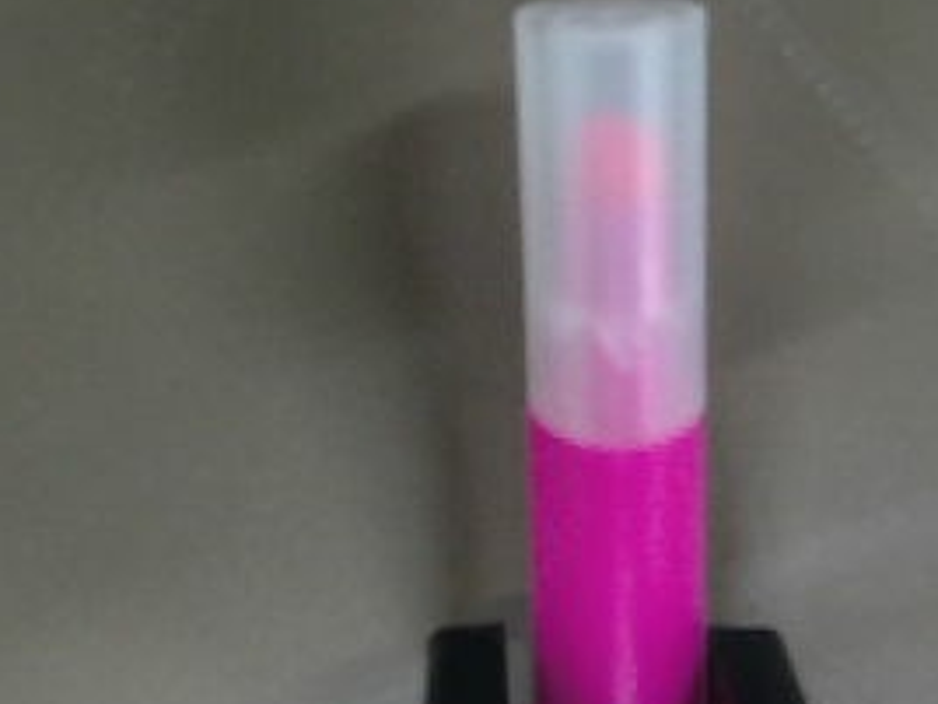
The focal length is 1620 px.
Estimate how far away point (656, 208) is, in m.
0.142
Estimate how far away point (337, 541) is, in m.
0.161
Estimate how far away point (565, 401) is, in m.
0.146
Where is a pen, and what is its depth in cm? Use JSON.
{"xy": [603, 68], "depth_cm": 14.0}
